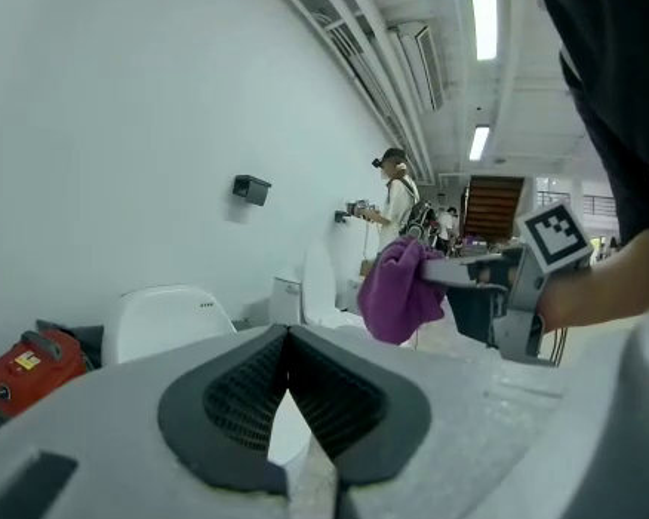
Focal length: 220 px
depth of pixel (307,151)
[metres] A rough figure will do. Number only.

1.5

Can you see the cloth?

Yep

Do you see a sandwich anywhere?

Nope

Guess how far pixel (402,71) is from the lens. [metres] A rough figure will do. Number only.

1.7

